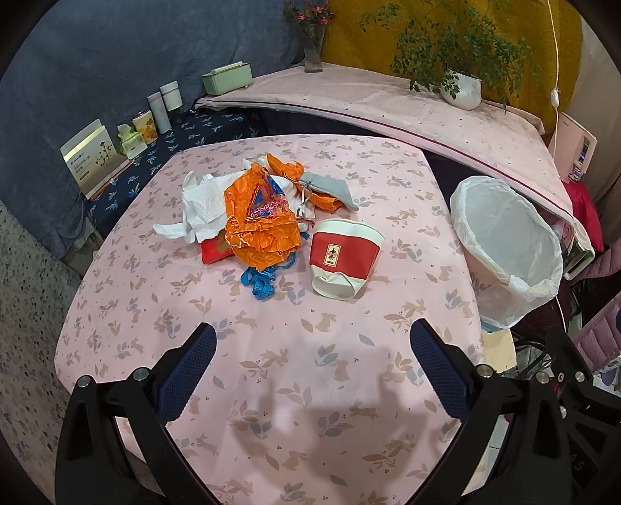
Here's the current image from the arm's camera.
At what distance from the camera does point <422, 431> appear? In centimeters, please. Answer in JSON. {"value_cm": 16.9}
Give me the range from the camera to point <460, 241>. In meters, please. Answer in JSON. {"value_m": 0.308}
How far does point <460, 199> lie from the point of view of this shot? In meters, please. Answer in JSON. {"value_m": 0.331}
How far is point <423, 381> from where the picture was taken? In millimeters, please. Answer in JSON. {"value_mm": 203}
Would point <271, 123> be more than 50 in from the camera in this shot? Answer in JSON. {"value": false}
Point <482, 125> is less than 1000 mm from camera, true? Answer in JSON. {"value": true}
